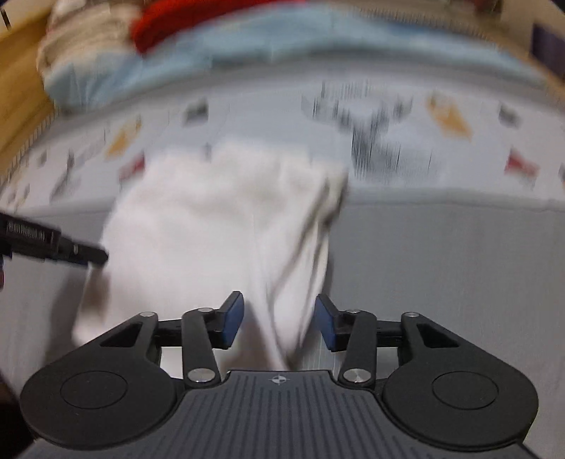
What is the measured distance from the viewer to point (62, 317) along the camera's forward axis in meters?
0.243

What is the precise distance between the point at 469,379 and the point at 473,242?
224 mm

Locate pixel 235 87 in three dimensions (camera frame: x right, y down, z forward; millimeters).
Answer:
(-93, -309, 479)

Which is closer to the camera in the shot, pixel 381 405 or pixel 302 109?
pixel 381 405

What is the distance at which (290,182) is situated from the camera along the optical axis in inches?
9.35

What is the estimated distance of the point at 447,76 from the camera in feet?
1.354

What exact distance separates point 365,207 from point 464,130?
9.41 inches

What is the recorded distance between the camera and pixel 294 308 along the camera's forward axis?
0.177 m

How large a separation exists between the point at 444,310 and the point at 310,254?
0.127 m

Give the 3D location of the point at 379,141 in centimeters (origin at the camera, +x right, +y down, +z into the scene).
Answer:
(12.9, -12.4, 31.3)

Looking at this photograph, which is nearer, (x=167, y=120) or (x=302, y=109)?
(x=302, y=109)

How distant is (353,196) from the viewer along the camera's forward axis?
0.270 m

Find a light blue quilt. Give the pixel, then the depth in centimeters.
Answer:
[247, 46], 54.8 centimeters

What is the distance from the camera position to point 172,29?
56.4 centimetres

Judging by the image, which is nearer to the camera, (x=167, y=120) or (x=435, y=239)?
(x=435, y=239)

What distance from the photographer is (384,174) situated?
0.916 ft

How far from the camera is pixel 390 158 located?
29.4 cm

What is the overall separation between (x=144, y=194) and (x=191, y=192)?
6.7cm
